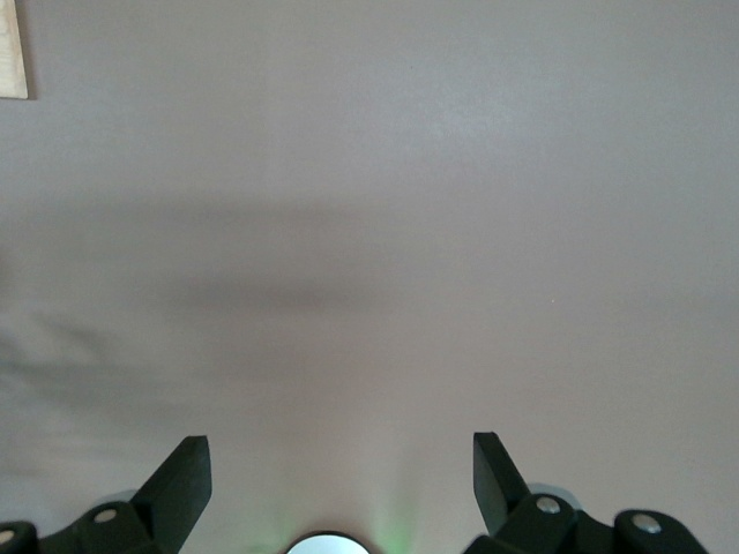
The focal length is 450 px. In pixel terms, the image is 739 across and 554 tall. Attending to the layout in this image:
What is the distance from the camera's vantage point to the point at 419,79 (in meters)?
0.51

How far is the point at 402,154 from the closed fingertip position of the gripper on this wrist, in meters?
0.42

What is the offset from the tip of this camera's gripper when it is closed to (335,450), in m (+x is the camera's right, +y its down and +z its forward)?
(-0.043, 0.190, 0.482)

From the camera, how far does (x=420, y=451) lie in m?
0.64

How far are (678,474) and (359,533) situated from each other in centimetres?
48.1

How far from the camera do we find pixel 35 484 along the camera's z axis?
67.1 centimetres

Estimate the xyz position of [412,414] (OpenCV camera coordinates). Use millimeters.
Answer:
(57, 191, 628)

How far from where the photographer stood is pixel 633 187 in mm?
538

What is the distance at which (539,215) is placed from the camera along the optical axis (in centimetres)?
54.9

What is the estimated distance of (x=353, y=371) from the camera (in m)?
0.61

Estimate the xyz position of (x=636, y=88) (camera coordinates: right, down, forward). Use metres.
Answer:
(0.303, -0.219, 0.507)

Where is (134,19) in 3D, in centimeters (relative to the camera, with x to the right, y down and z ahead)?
(-26.7, -29.2, 49.6)

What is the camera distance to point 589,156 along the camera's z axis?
0.53 meters

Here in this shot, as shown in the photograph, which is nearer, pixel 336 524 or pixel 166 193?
pixel 166 193

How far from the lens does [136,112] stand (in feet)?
1.72

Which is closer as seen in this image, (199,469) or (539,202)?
(199,469)

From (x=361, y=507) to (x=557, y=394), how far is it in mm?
334

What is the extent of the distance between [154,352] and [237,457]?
19.5 cm

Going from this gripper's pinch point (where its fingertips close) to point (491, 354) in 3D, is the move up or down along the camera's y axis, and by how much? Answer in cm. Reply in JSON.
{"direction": "down", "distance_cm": 4.3}

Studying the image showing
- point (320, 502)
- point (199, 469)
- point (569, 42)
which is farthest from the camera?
point (320, 502)

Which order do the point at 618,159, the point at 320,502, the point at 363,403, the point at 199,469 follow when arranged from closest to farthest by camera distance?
1. the point at 199,469
2. the point at 618,159
3. the point at 363,403
4. the point at 320,502

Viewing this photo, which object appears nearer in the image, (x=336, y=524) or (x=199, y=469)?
(x=199, y=469)

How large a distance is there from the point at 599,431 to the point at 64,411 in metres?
0.77

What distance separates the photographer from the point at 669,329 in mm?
586

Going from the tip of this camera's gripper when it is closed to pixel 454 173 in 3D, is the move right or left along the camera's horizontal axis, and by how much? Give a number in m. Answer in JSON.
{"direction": "right", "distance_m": 0.109}

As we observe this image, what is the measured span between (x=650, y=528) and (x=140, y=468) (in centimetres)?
73.3

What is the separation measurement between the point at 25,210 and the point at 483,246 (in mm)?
576
